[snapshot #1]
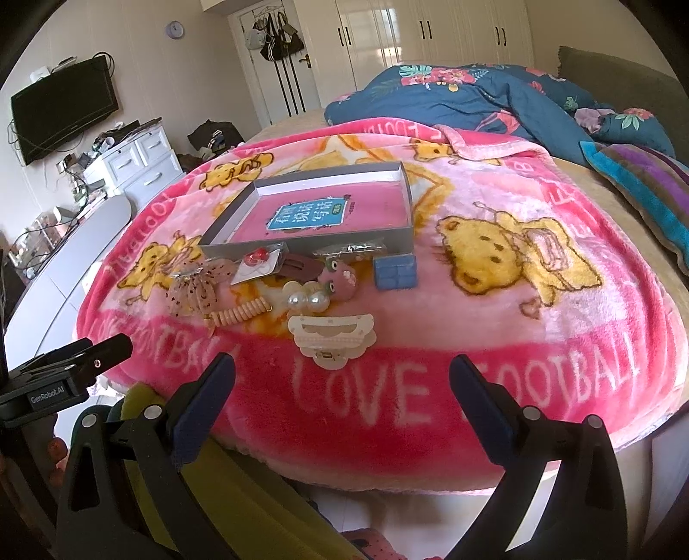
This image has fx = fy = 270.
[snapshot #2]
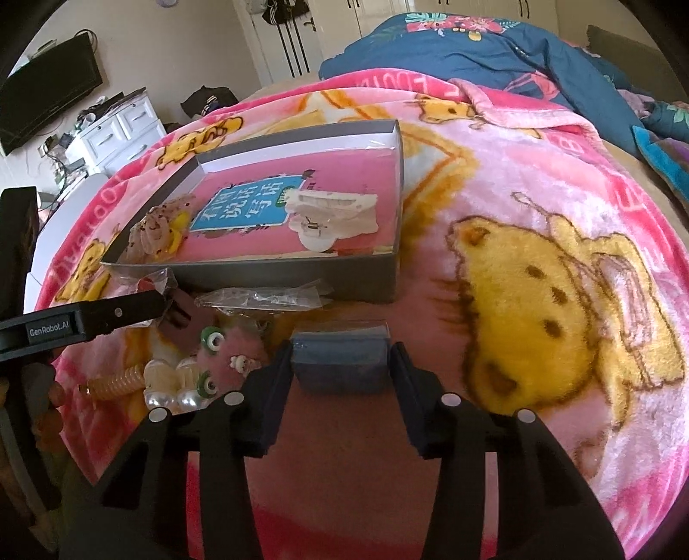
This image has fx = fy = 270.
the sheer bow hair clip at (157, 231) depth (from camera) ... 0.205 meters
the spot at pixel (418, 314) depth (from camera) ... 0.148 meters
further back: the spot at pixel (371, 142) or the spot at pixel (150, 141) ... The spot at pixel (150, 141)
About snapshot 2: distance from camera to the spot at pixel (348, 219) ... 0.173 meters
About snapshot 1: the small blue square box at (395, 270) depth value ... 0.259 meters
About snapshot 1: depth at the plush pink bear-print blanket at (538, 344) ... 0.189 meters
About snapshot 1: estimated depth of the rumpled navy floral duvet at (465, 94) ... 0.518 meters
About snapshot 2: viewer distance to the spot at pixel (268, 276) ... 0.152 meters
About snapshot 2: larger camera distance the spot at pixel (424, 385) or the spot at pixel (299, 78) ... The spot at pixel (299, 78)
